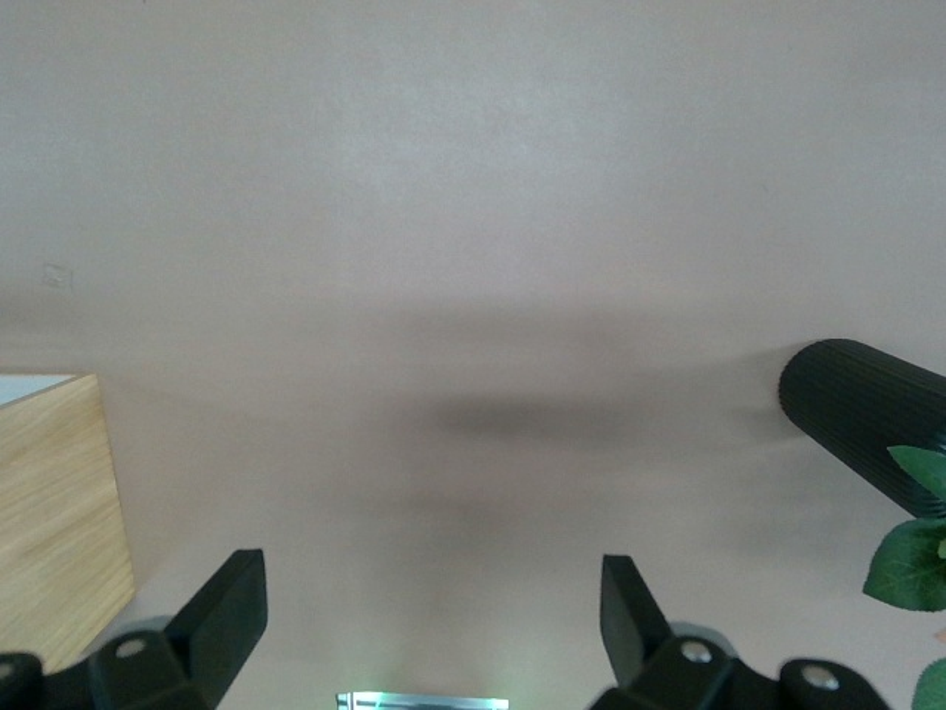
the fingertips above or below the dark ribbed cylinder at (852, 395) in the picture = below
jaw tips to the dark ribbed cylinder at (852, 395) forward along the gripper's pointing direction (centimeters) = 27.9
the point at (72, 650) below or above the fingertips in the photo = below
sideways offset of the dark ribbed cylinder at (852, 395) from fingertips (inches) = 12.1 to the right
